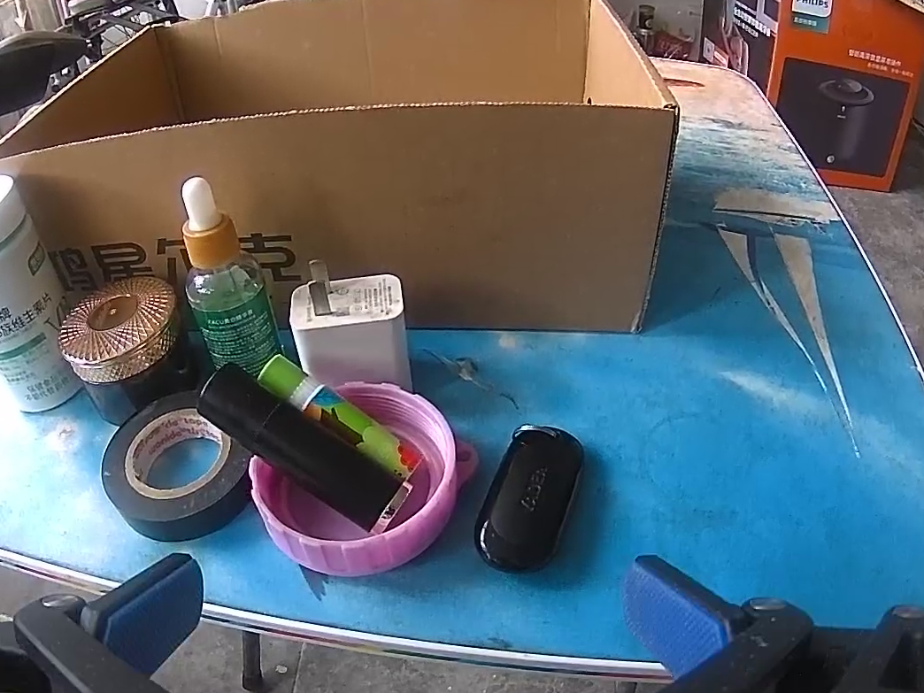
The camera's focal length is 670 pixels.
(1) For the pink lid and the open cardboard box, which is farther from the camera?
Solution: the open cardboard box
(2) Does a 1 centimetre opening suffice to grasp the black key fob across its width? Write 1 for yes and 0 for no.
Solution: 0
(3) Work out how far the black tube at pixel column 305, row 446 is from the camera's viewpoint.
Solution: It's roughly 23 centimetres from the lens.
(4) Tell me the distance between the camera and the green tube at pixel column 341, row 419.
Solution: Maybe 24 centimetres.
(5) Not the pixel distance, the real one: how far is the pink lid at pixel column 379, row 555 from the black key fob at pixel column 531, row 499?
Solution: Approximately 6 centimetres.
(6) distance from camera to the counter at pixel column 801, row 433?
Solution: Approximately 26 centimetres.
